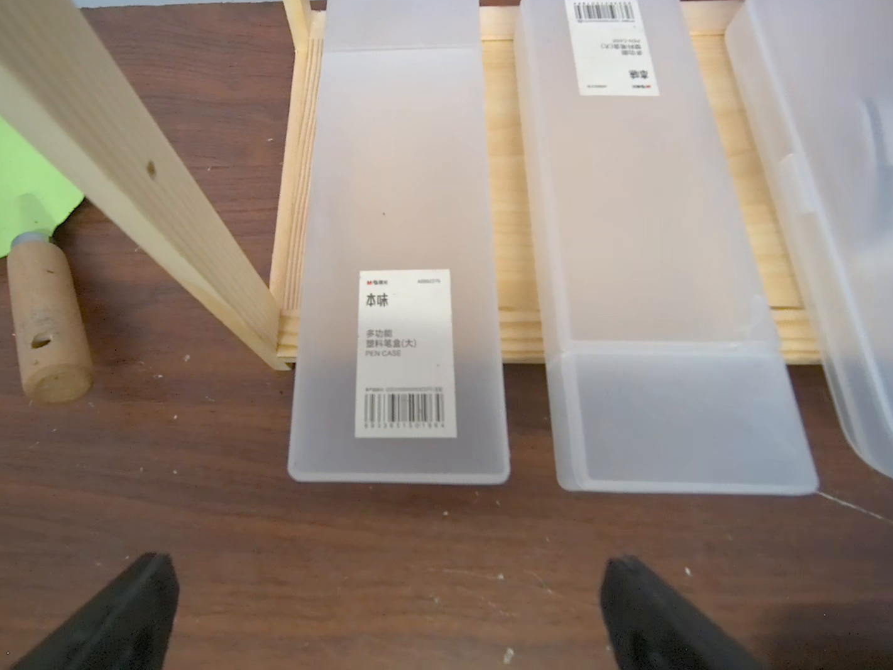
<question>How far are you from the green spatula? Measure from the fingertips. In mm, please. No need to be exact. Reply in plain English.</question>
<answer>About 269 millimetres from the green spatula.</answer>
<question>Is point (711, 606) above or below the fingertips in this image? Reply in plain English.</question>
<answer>In the image, point (711, 606) is below the fingertips.</answer>
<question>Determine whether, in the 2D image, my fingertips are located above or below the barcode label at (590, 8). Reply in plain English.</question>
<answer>In the 2D image, the fingertips are below the barcode label at (590, 8).</answer>
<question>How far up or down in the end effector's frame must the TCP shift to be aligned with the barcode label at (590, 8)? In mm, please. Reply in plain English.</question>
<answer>The TCP, moving up or down in the end effector's frame to center on the barcode label at (590, 8), needs to go 119 millimetres up.</answer>
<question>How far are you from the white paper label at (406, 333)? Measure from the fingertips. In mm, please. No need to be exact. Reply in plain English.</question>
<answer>About 67 millimetres from the white paper label at (406, 333).</answer>
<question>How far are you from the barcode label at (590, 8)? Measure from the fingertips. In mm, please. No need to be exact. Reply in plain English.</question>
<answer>About 225 millimetres from the barcode label at (590, 8).</answer>
